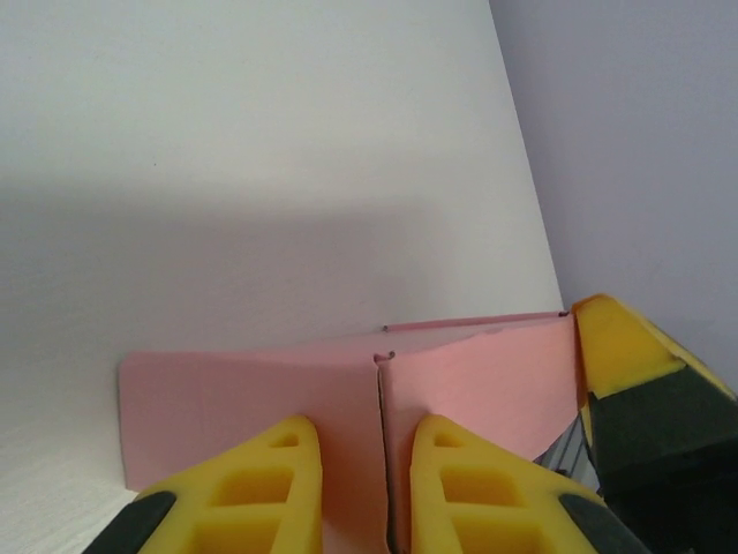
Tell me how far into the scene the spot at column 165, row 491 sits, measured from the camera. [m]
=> 0.064 metres
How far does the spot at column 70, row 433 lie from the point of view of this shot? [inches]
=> 5.1 inches
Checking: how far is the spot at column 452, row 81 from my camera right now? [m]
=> 0.416 metres
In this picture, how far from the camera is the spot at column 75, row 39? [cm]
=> 15.0 centimetres
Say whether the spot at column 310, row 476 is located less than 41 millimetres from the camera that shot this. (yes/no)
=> no
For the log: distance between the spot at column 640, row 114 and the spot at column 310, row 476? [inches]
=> 24.4 inches
